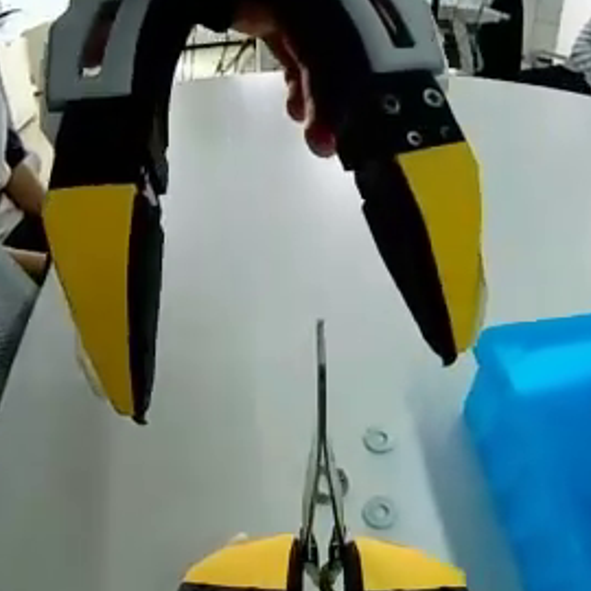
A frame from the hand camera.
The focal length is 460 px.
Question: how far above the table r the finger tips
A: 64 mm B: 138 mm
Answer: A

